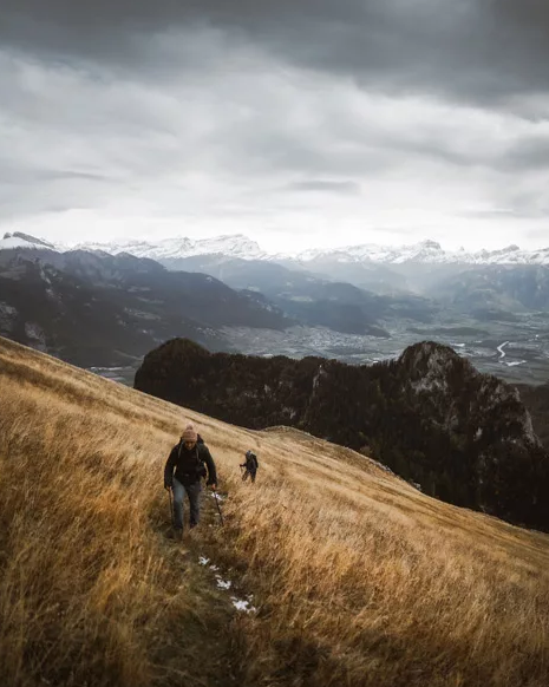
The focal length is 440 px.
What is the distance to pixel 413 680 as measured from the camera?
16.5ft

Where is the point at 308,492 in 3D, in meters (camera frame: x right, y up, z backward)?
(1.83, -8.02, -23.42)

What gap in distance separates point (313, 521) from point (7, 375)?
21.2 m

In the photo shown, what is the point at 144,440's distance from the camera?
17.6 meters

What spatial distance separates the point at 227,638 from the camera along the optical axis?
517 cm

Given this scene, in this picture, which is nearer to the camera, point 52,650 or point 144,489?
point 52,650

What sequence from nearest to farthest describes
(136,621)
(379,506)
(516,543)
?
(136,621) < (379,506) < (516,543)

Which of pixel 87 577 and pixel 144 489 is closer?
pixel 87 577

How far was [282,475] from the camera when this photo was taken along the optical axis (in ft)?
94.4

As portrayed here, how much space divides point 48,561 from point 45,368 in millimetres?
33169

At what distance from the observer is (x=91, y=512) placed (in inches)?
255

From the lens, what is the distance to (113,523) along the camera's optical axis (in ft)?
21.3

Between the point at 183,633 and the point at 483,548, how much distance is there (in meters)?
28.6

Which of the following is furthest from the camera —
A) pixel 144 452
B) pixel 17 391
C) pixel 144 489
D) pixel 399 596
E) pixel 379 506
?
pixel 379 506

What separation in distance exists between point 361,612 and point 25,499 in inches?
192

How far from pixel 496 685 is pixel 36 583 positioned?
18.3 feet

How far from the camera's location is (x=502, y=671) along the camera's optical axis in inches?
219

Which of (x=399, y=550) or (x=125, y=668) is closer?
(x=125, y=668)

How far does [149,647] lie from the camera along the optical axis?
457cm

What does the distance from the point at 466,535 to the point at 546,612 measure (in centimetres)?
2209

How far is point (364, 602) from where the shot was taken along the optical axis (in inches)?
271

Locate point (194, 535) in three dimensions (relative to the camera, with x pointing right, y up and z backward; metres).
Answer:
(-1.47, -3.53, -8.03)

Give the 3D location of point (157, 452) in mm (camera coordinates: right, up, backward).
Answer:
(-3868, -3638, -14513)
